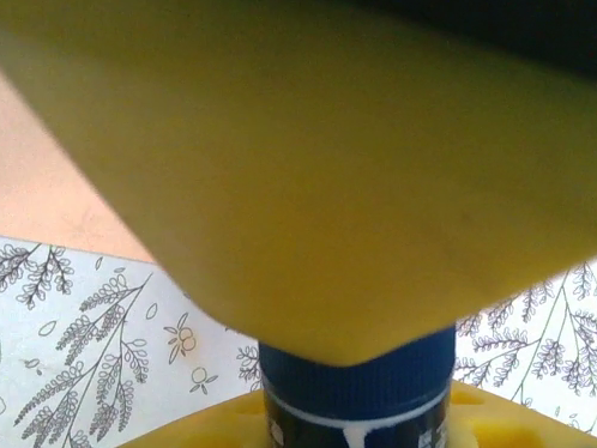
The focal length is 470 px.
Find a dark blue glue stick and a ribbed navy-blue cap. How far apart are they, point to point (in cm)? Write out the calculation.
Dark blue glue stick: pixel (359, 433), depth ≈ 5.1 cm
Ribbed navy-blue cap: pixel (390, 385), depth ≈ 5.1 cm
Gap in the image plane ≈ 0.6 cm
Depth gap = 5.1 - 5.1 = 0.0 cm
Total distance = √(gap in the image plane² + depth gap²) = √(0.6² + 0.0²) = 0.6 cm
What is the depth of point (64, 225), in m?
0.176
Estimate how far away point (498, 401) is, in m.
0.080
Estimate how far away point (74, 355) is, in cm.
17.2
